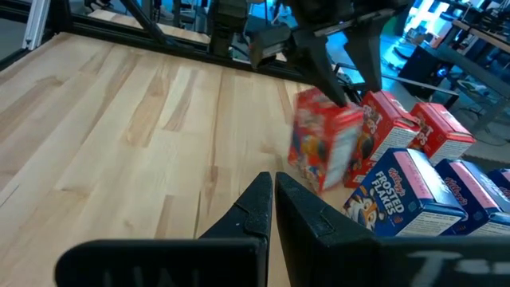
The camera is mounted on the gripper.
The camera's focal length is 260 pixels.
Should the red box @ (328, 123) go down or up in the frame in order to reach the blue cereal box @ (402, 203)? down
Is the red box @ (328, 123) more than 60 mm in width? Yes
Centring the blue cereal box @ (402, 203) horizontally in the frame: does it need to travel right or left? left
